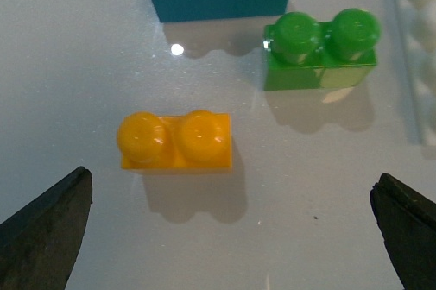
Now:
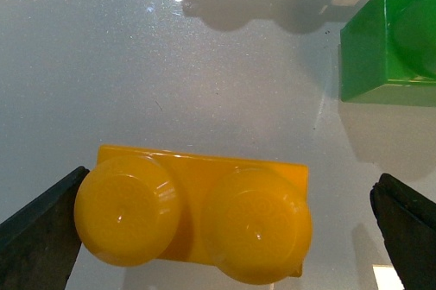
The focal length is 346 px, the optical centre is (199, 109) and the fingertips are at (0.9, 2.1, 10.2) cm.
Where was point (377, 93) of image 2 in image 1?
[273, 80]
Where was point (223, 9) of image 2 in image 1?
[193, 45]
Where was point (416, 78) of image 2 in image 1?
[284, 67]
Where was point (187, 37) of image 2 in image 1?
[173, 63]
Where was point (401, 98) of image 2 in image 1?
[288, 83]
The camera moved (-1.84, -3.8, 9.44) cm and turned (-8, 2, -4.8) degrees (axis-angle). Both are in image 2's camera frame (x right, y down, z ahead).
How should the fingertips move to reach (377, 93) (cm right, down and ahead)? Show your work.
In image 1: (273, 80)
Lens distortion: small
Without the rotation = (273, 80) rotated by (8, -2, 4.8) degrees = (266, 37)
Parallax in x = 266 - 377 = -111 px
Pixels from centre = 266 - 199 = 67 px
Depth = (focal length * move right - pixels from centre * move ahead) / parallax = (346 * (-1.84) - 67 * 9.44) / (-111) = (-636.64 - 632.48) / (-111) = -1269.12 / (-111) = 11.4 cm
Right of the camera = (x - centre x) * depth / focal length = (377 - 199) * 11.4 / 346 = 5.9 cm
Down from the camera = (y - centre y) * depth / focal length = (93 - 109) * 11.4 / 346 = -0.5 cm
Offset = (right, down, depth) - fingertips = (5.9, -0.5, 11.4) - (0.9, 2.1, 10.2) = (5.0, -2.6, 1.2) cm
Would closing now pinch that exact spot? no
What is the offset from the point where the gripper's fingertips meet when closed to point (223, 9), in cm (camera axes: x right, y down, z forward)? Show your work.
In image 1: (193, 45)
Lens distortion: small
Without the rotation = (193, 45) rotated by (8, -2, 4.8) degrees = (188, -7)
Parallax in x = 188 - 223 = -35 px
Pixels from centre = 188 - 199 = -11 px
Depth = (focal length * move right - pixels from centre * move ahead) / parallax = (346 * (-1.84) - (-11) * 9.44) / (-35) = (-636.64 - (-103.84)) / (-35) = -532.8 / (-35) = 15.2 cm
Right of the camera = (x - centre x) * depth / focal length = (223 - 199) * 15.2 / 346 = 1.1 cm
Down from the camera = (y - centre y) * depth / focal length = (9 - 109) * 15.2 / 346 = -4.4 cm
Offset = (right, down, depth) - fingertips = (1.1, -4.4, 15.2) - (0.9, 2.1, 10.2) = (0.2, -6.5, 5.0) cm
Would closing now pinch that exact spot? no
